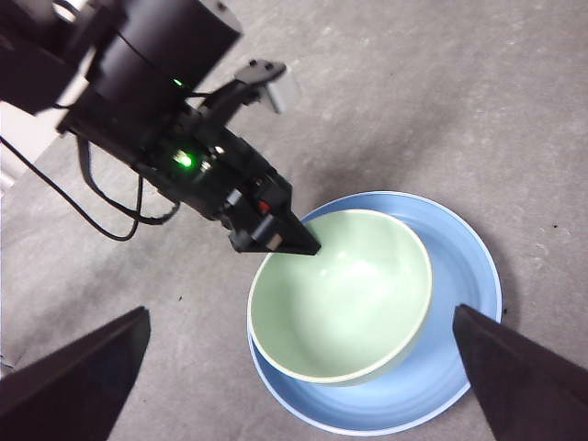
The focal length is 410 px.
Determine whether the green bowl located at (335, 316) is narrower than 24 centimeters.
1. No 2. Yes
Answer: 2
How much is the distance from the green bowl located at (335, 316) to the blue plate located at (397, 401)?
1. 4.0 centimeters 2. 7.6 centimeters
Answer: 2
